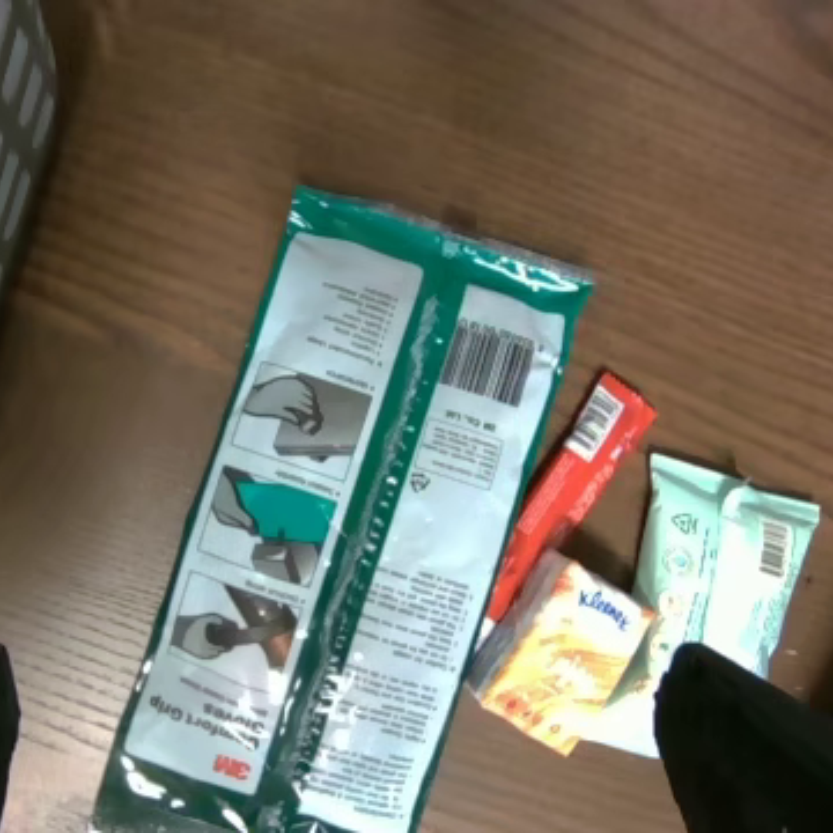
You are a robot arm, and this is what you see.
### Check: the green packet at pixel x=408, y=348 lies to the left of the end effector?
No

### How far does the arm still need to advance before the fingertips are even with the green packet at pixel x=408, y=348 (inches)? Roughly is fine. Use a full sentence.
Ignoring sideways offset, the green packet at pixel x=408, y=348 is ahead of the fingertips along the approach axis by 9in.

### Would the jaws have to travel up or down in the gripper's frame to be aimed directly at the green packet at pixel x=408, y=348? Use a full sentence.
In the gripper frame, the vertical direction toward the green packet at pixel x=408, y=348 is down.

